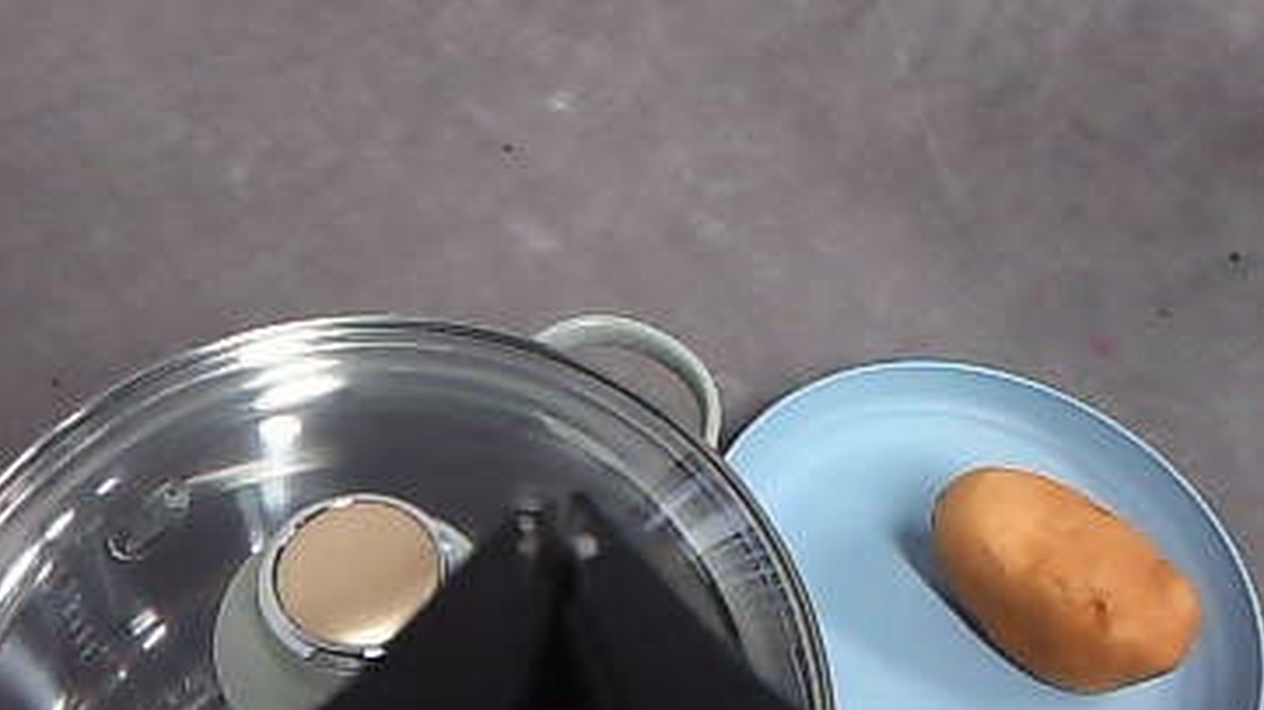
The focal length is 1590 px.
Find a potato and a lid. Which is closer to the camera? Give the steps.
Potato: at (1062, 582), depth ≈ 53.3 cm
Lid: at (253, 449), depth ≈ 48.1 cm
Depths: 48.1 < 53.3
Closer: lid
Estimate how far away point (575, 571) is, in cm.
11.4
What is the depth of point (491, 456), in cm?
48.9
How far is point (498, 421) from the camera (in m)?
0.49
